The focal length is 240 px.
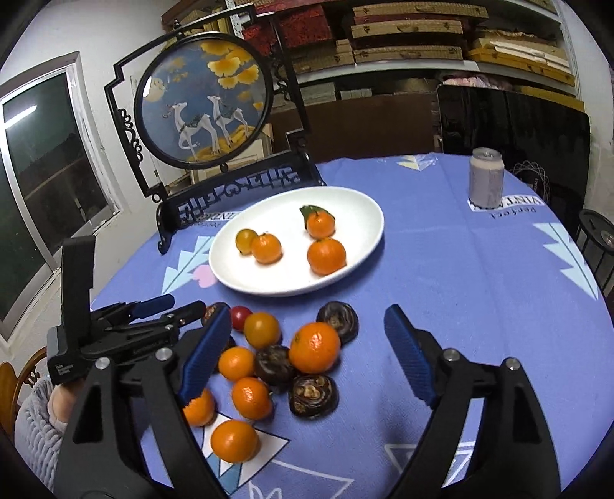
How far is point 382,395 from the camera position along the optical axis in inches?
6.14

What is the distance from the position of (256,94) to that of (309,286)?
0.398 m

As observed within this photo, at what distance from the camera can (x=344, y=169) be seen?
56.5 centimetres

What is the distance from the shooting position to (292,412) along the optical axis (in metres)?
0.150

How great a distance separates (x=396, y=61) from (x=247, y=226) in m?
1.030

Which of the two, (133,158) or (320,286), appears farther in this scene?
(133,158)

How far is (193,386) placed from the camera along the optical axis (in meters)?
0.065

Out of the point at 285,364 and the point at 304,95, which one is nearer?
the point at 285,364

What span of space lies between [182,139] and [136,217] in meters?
1.053

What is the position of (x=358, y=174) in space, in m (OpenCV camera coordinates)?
(0.121, -0.161, 0.524)

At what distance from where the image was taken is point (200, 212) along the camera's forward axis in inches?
20.04

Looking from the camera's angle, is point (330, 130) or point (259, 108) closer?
point (259, 108)

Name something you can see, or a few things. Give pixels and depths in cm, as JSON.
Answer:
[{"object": "yellow fruit", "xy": [262, 329], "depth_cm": 20.7}, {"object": "grey can", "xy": [486, 179], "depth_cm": 27.9}, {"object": "black-framed round deer screen", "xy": [205, 96], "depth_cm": 38.0}, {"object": "white oval plate", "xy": [368, 215], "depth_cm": 33.4}, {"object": "blue patterned cloth", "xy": [480, 292], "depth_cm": 20.0}]

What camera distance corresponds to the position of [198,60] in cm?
33.1

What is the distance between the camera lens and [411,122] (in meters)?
0.917

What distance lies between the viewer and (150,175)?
3.926 ft

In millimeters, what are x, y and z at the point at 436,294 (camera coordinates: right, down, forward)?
(139, 54, 220)

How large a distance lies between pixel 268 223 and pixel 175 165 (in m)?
0.255
